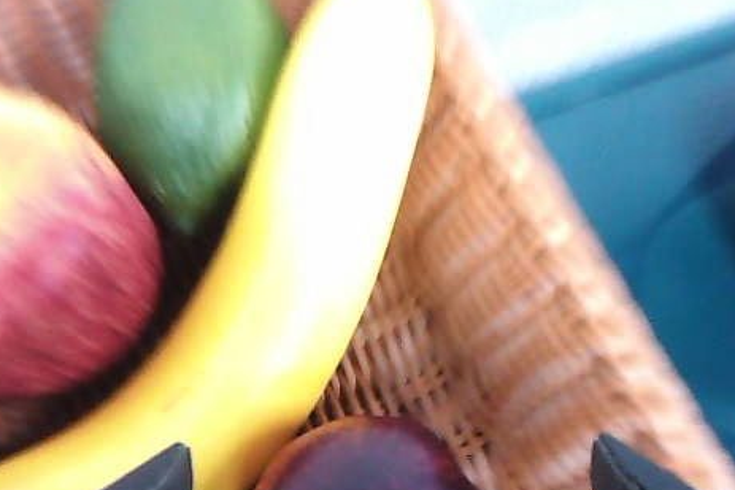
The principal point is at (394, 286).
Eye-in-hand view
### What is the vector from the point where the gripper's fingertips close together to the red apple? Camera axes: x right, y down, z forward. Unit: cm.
[-8.7, -4.0, 4.0]

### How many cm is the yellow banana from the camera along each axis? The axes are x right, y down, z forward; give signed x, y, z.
[-2.8, -0.4, 18.6]

